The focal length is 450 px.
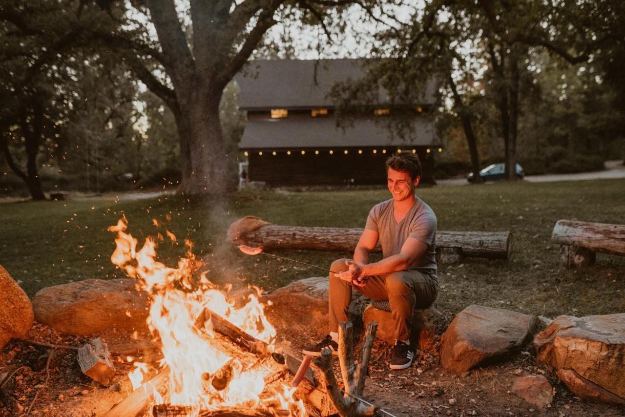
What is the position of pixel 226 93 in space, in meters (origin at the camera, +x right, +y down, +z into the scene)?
(-9.43, -12.71, 49.44)

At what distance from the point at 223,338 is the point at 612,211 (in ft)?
37.3

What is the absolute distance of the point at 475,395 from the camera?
3504 mm

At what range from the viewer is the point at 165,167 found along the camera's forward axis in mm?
40031

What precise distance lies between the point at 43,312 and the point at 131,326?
0.85 metres

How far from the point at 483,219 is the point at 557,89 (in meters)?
50.6

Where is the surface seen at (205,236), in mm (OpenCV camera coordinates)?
(-2324, 609, 9742)

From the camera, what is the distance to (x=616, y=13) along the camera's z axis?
13.2 meters

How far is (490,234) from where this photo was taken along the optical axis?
7.25m

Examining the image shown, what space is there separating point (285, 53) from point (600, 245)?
13243 millimetres

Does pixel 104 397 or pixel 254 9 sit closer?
pixel 104 397

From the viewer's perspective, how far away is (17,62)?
2045 centimetres

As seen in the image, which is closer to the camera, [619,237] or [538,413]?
[538,413]

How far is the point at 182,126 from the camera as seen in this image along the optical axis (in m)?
15.9

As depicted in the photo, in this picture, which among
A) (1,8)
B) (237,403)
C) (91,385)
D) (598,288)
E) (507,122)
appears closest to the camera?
(237,403)

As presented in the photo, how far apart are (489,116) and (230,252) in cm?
2406

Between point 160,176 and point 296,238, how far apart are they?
32747mm

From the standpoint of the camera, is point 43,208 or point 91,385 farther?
point 43,208

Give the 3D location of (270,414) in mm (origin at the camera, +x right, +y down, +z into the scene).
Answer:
(-260, 1284, 2797)

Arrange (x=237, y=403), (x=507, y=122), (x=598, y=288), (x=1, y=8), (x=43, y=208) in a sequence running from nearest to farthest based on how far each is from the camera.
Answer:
(x=237, y=403) < (x=598, y=288) < (x=1, y=8) < (x=43, y=208) < (x=507, y=122)

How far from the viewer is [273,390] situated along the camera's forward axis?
10.7 ft

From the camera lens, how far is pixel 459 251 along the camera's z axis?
24.0 ft

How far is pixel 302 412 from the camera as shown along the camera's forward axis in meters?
3.03
